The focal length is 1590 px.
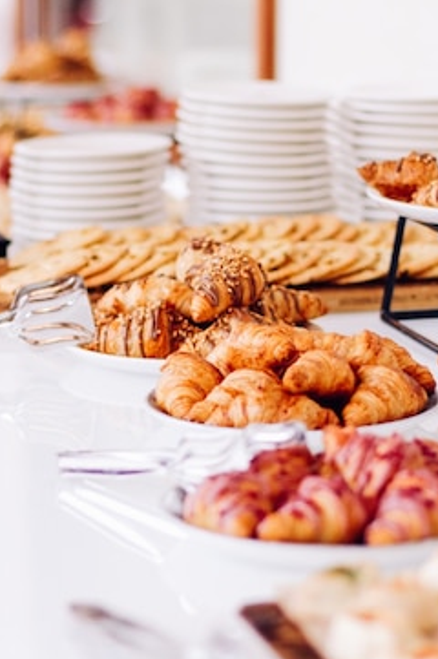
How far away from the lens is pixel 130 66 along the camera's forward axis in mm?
4328

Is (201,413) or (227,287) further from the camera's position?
(227,287)

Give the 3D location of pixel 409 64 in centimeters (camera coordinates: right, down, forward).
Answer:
(31, -43, 257)

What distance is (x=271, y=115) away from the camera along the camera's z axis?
6.65 feet

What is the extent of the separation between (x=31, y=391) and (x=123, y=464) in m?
0.32

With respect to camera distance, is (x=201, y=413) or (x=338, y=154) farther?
(x=338, y=154)

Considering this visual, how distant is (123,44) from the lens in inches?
172

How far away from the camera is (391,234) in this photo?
6.14 feet

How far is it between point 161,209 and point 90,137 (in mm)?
155

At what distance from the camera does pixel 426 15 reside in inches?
97.7

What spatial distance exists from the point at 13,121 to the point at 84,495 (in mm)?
2072

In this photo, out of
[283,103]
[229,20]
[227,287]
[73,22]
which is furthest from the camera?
[73,22]

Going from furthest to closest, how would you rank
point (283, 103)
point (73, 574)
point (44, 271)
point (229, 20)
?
point (229, 20), point (283, 103), point (44, 271), point (73, 574)

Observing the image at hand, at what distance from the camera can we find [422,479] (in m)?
0.92

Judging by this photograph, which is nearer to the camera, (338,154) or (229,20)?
(338,154)

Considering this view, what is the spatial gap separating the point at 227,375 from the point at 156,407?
6 centimetres

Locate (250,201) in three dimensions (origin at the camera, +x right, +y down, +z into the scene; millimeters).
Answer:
(41, -165, 2062)

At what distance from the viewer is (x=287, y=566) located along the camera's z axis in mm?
898

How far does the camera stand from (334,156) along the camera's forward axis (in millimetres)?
2139

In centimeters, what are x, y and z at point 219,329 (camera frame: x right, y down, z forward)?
(0, 0, 132)

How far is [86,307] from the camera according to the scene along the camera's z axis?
146 centimetres

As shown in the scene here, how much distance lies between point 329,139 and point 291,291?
0.71m

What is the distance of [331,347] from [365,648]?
0.53 meters
